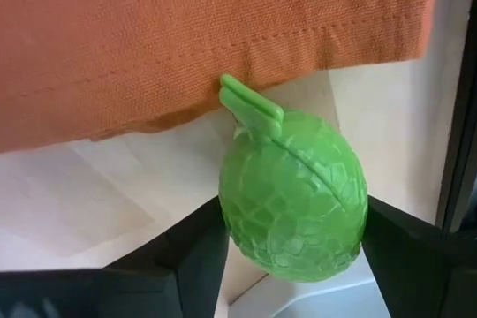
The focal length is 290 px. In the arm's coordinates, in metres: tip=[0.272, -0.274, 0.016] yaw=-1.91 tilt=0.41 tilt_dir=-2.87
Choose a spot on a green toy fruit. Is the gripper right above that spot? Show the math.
Green toy fruit: pixel (292, 203)
Where the gripper would land: (302, 207)
Offset right in the image ≈ -0.012 m
Offset up in the image ≈ 0.027 m
Image right, in the arm's axes = (cos(yaw), sin(yaw)) = (cos(-1.91), sin(-1.91)) = (-0.333, -0.943)
Image up, in the arm's axes = (-sin(yaw), cos(yaw)) = (0.943, -0.333)
Move = offset right × image right + offset up × image up = -0.012 × (-0.333, -0.943) + 0.027 × (0.943, -0.333) = (0.029, 0.002) m
Target = tip + move = (0.272, -0.274) + (0.029, 0.002) = (0.301, -0.272) m
Distance to move = √(0.029² + 0.002²) = 0.029 m
Lined up (within 0.02 m)? 0.029 ≥ 0.02, so no
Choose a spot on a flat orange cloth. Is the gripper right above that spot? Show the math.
Flat orange cloth: pixel (169, 53)
Where the gripper would land: (302, 207)
Offset right in the image ≈ -0.036 m
Offset up in the image ≈ 0.059 m
Image right, in the arm's axes = (cos(yaw), sin(yaw)) = (cos(-1.91), sin(-1.91)) = (-0.333, -0.943)
Image up, in the arm's axes = (-sin(yaw), cos(yaw)) = (0.943, -0.333)
Move = offset right × image right + offset up × image up = -0.036 × (-0.333, -0.943) + 0.059 × (0.943, -0.333) = (0.068, 0.014) m
Target = tip + move = (0.272, -0.274) + (0.068, 0.014) = (0.340, -0.260) m
Distance to move = √(0.068² + 0.014²) = 0.069 m
Lined up (within 0.02 m)? 0.069 ≥ 0.02, so no
